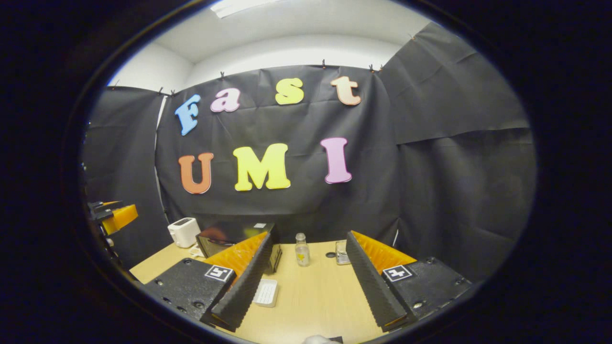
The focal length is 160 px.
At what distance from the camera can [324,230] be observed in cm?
89.9

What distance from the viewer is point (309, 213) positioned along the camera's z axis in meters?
0.899

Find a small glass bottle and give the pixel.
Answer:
(301,249)

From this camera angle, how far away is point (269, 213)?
90.2 centimetres

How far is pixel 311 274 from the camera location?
0.509 m

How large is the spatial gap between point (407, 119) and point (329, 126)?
501mm

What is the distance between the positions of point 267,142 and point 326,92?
1.836 feet

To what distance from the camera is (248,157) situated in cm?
89.5

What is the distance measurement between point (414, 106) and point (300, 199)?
0.933 m

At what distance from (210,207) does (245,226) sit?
42.4 centimetres

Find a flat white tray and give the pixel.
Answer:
(266, 292)

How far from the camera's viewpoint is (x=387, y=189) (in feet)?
2.826

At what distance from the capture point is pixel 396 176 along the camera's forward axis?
85.7 cm

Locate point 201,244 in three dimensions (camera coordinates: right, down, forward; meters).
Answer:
(-0.478, 0.353, 0.507)

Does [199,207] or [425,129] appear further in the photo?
[199,207]

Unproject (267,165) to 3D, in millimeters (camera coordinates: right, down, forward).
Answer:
(-235, -78, 903)

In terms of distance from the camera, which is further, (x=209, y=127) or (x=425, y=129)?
(x=209, y=127)

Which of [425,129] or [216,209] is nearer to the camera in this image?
[425,129]

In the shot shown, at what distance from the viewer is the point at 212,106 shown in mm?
853
